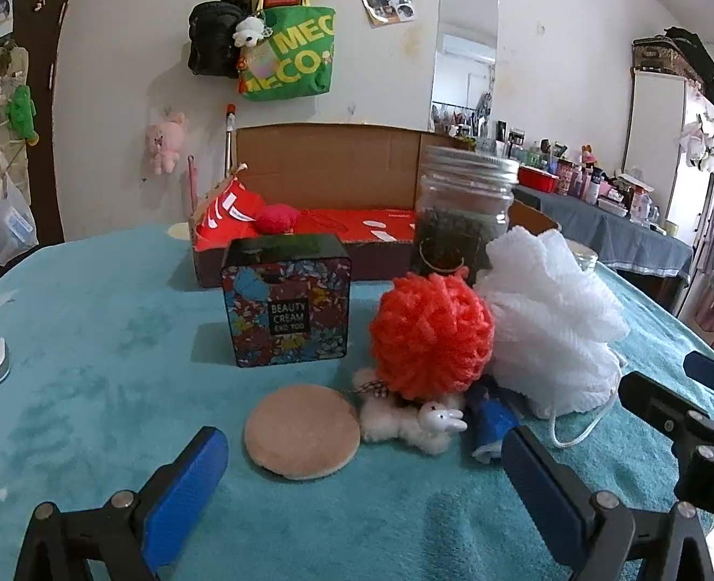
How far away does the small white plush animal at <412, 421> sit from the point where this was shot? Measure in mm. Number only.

140

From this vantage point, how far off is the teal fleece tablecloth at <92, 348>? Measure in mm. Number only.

186

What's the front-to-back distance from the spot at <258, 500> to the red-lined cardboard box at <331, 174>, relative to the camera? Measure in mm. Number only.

383

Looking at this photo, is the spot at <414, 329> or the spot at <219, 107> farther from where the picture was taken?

spot at <219, 107>

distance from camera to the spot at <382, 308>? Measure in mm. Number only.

146

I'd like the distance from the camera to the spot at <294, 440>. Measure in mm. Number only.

133

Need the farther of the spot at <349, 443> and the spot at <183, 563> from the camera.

spot at <349, 443>

